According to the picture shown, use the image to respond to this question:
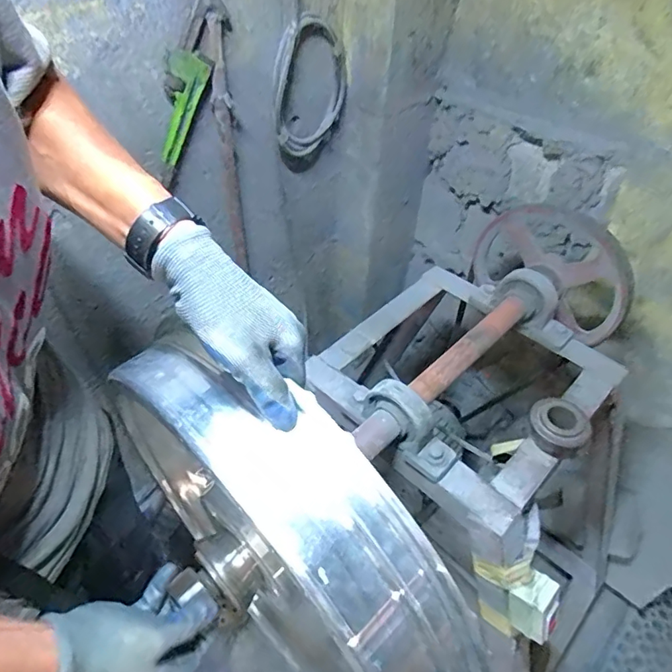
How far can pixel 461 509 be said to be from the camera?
0.651 m

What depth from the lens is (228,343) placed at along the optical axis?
0.344 meters

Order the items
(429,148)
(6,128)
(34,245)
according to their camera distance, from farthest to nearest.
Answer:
1. (429,148)
2. (34,245)
3. (6,128)

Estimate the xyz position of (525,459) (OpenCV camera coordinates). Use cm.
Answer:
(26.1, 17.1, 69.3)

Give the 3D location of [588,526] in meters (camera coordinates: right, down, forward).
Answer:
(0.533, 0.404, 1.064)

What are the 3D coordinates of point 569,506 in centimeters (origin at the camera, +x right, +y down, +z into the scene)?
(51.0, 37.3, 110.0)

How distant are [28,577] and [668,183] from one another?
106.8 centimetres

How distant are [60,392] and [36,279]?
22.5cm

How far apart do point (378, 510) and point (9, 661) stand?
30.2cm

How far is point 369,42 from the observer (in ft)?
2.825

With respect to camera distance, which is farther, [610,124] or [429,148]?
[429,148]

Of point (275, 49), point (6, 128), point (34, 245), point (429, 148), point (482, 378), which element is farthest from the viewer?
point (482, 378)

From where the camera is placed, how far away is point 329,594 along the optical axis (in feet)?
1.133

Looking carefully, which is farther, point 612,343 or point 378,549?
point 612,343

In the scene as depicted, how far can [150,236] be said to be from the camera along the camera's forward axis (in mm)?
356

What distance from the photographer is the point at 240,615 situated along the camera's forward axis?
1091 mm

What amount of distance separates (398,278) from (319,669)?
36.39 inches

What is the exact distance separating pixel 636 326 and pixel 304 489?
91.5 centimetres

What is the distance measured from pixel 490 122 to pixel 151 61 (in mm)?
649

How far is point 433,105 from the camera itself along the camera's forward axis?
1039 millimetres

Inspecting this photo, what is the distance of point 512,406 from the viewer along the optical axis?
1.293 meters

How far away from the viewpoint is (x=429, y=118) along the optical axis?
1.064 metres

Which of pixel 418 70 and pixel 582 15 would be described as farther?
pixel 418 70
